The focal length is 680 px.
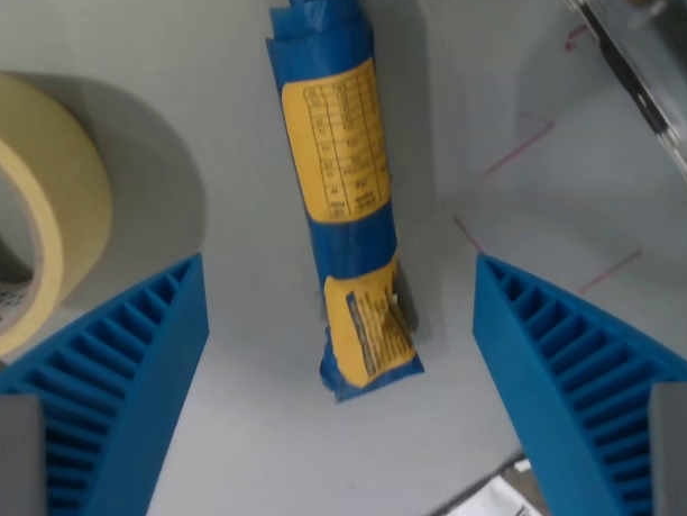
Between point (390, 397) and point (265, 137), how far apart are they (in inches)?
5.00

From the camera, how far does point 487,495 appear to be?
32.0 centimetres

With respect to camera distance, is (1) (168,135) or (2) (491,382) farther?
(2) (491,382)

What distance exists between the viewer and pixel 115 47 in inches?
9.71

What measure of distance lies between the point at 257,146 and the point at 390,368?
0.100m

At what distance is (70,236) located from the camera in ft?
0.759

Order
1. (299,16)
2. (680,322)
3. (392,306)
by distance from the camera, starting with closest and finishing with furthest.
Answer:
1. (299,16)
2. (392,306)
3. (680,322)

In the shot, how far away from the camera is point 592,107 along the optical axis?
250 mm

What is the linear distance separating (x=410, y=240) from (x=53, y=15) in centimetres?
15.4

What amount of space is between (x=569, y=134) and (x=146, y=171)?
0.529 ft

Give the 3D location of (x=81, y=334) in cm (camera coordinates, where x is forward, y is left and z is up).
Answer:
(11.4, 4.4, -1.3)

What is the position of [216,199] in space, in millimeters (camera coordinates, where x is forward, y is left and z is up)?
(267, 50, 23)

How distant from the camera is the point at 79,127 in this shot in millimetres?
258

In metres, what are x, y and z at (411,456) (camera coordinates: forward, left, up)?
(0.315, -0.031, -0.092)

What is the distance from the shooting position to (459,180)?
0.861 feet

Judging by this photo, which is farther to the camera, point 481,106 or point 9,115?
point 481,106

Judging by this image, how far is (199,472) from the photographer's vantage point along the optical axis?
0.321 meters

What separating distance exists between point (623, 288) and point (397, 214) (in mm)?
98

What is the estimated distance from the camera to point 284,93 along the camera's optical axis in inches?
8.95

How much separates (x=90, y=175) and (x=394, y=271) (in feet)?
0.385

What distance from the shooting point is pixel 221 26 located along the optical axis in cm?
24.2

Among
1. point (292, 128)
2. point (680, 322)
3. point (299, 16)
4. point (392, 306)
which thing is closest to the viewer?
point (299, 16)
